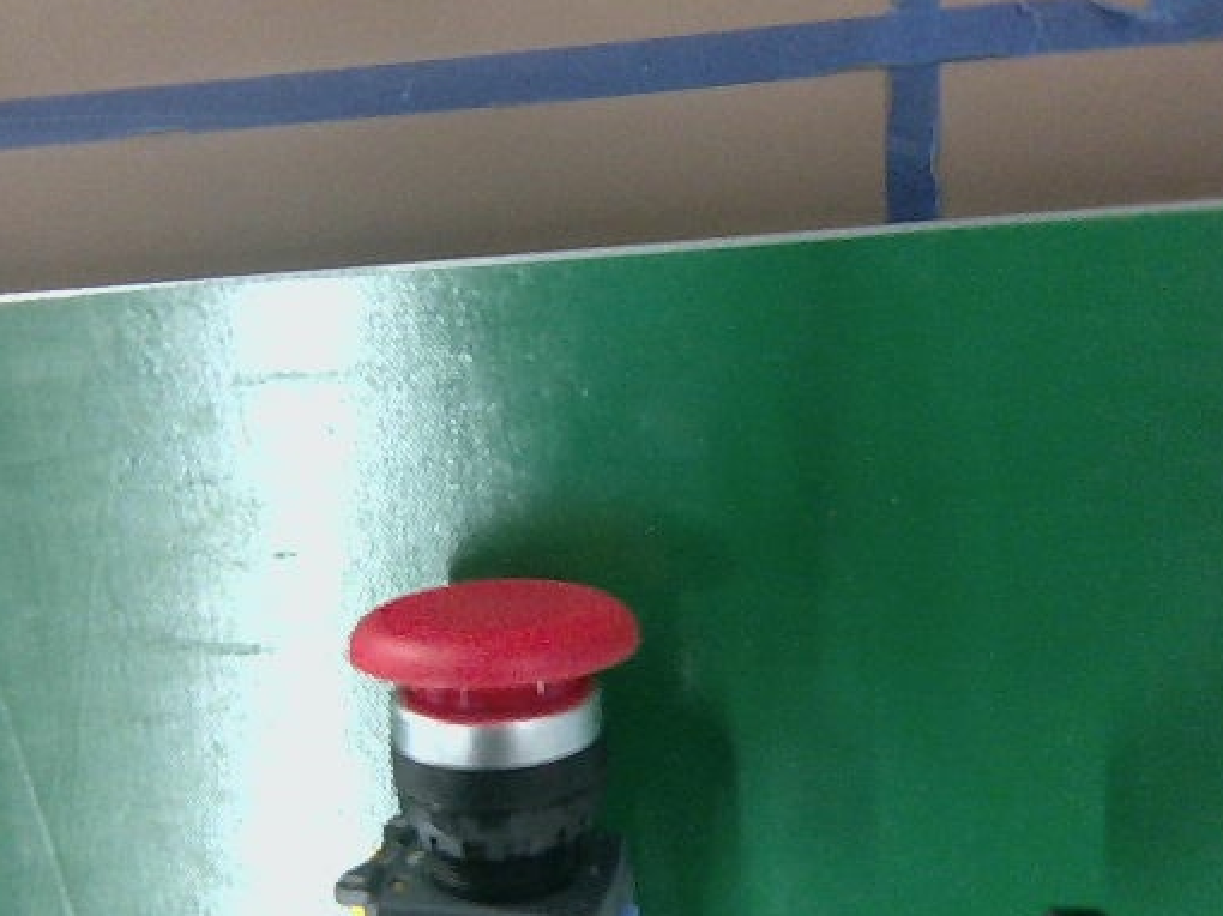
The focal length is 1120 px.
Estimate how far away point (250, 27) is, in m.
0.228
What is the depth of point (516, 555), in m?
0.167
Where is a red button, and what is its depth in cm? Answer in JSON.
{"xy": [471, 634], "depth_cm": 14.5}
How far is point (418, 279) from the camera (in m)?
0.162
